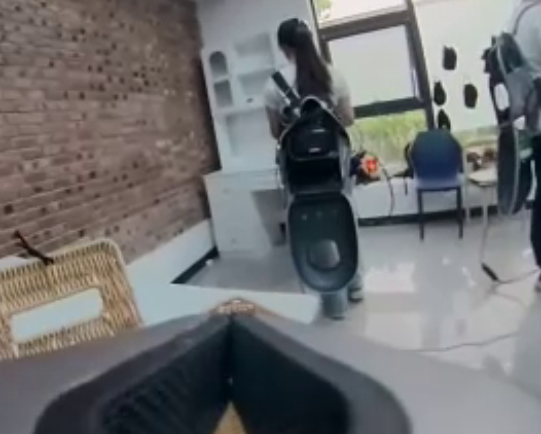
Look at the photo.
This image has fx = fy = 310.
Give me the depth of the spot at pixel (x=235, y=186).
Its depth is about 2.43 metres.
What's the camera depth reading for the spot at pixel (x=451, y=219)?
It's 2.58 metres away.
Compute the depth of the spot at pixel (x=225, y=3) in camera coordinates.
Around 2.57 metres.
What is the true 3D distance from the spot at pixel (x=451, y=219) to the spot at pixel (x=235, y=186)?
It comes to 1.88 metres.
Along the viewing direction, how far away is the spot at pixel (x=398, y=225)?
That's 2.70 metres.
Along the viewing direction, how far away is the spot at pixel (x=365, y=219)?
2.82 metres.
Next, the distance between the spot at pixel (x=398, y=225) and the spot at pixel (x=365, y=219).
Looks like 0.30 metres.
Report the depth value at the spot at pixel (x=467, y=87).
Maybe 2.50 metres.
